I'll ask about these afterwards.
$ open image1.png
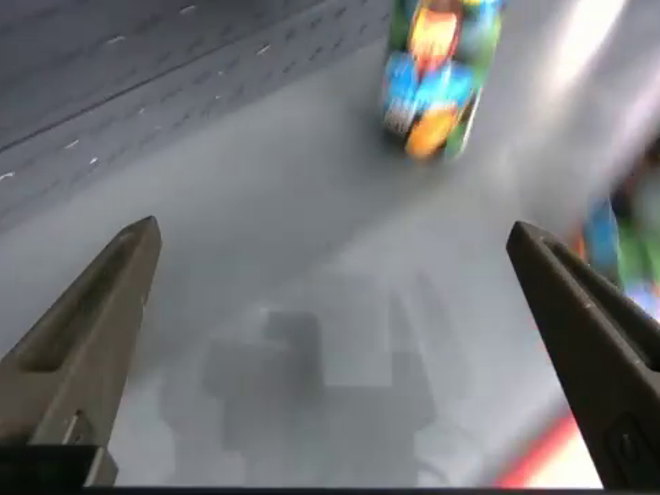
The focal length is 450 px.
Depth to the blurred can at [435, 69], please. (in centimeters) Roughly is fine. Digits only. 26
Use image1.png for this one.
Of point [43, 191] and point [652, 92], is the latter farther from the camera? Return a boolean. true
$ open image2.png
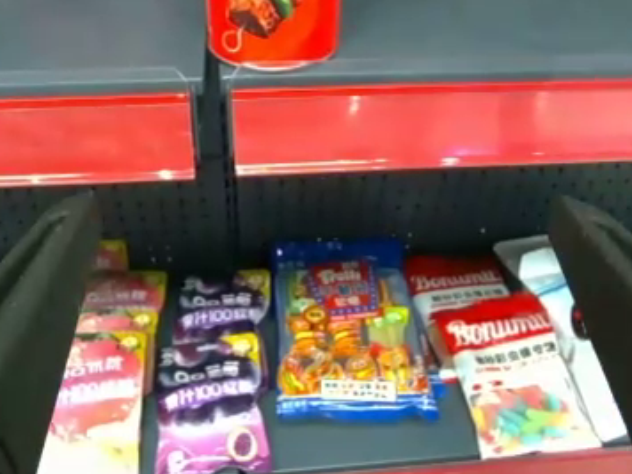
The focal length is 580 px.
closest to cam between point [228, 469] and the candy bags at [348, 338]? point [228, 469]
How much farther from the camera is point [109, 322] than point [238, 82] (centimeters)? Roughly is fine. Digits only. 36
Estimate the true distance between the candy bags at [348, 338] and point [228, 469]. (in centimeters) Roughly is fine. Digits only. 18
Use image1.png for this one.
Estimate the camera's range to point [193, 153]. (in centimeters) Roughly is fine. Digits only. 33
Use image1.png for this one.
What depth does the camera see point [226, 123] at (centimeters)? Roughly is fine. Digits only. 35
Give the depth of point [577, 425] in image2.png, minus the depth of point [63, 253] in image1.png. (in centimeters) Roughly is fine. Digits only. 31
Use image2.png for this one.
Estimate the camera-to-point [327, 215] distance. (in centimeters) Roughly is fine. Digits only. 72
